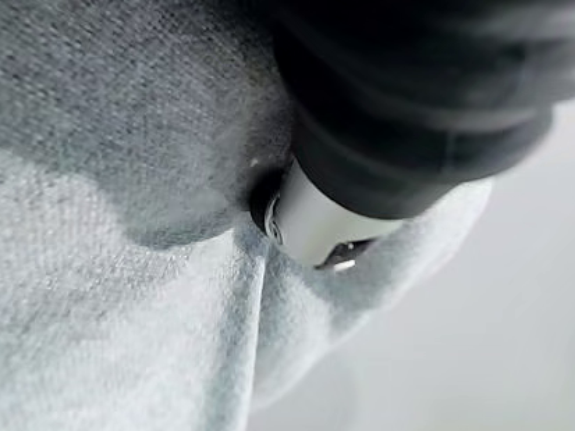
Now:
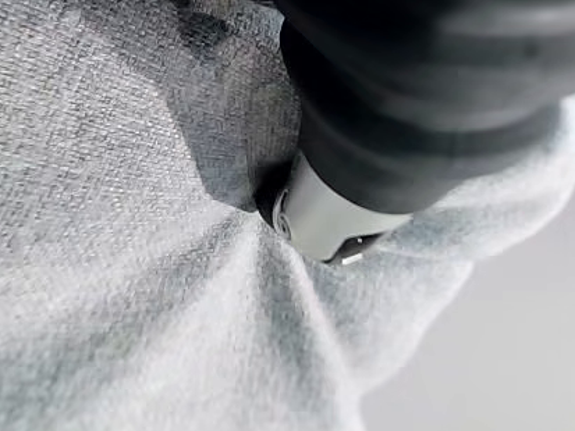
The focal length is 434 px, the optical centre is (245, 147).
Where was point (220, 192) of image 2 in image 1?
moved
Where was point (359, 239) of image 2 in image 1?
on the gripper
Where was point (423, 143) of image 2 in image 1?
on the gripper
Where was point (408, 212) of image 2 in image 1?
on the gripper
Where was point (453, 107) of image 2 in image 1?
on the gripper
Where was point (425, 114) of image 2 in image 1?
on the gripper
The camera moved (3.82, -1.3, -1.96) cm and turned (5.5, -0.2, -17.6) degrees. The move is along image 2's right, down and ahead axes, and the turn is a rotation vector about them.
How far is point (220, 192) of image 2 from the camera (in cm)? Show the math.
Same point in image 1: it moved, so can't triangulate
Depth by eye ≈ 9.5 cm
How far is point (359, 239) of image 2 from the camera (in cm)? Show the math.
Same point in image 1: it moves with the camera, so can't triangulate
Depth by eye ≈ 9.0 cm
